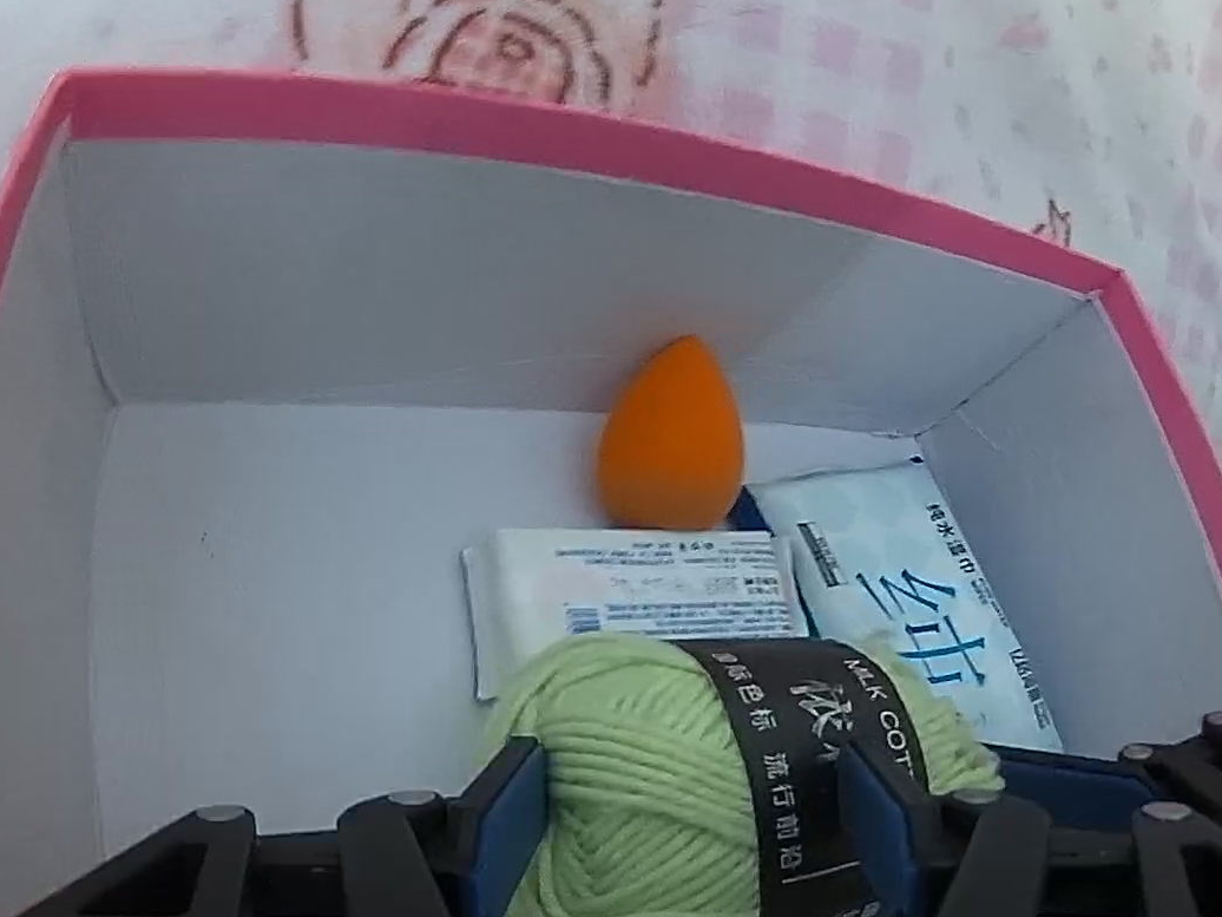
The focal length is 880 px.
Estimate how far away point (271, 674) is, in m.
0.192
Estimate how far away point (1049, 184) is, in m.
0.276
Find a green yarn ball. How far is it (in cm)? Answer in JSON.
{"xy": [643, 827], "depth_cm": 14.1}
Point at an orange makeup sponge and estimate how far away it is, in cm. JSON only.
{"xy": [667, 444], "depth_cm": 22.9}
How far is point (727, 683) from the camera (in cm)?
15.3
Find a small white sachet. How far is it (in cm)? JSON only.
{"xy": [613, 597], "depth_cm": 21.5}
